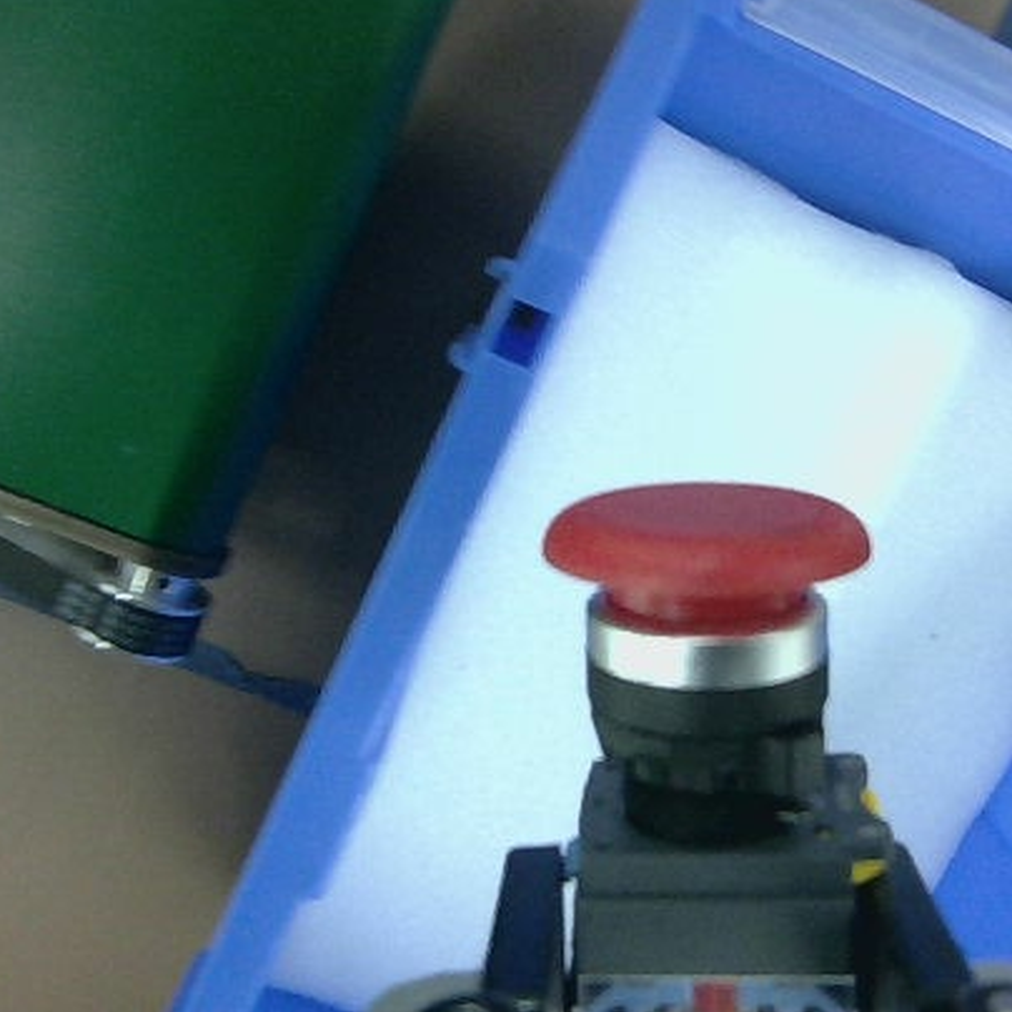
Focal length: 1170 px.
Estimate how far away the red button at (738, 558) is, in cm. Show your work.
Physical span ≈ 4.4 cm
Edge pixels: (549, 558), (865, 558)
Span in the image = 865 − 549 = 316 px
Distance from the camera = focal length × physical span / span in the image = 1170 × 4.4 / 316 = 16.3 cm
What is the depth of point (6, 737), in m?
0.34
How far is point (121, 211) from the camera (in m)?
0.26
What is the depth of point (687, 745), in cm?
14.9
